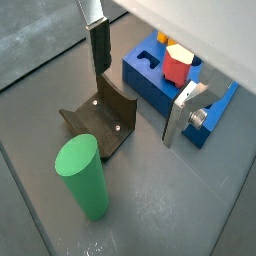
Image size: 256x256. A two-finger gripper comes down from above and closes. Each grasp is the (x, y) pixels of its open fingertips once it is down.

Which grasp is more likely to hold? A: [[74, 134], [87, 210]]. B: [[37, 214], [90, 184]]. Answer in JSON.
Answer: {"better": "A", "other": "finger_hits_object"}

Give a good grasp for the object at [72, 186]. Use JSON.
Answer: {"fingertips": [[56, 191], [108, 152]]}

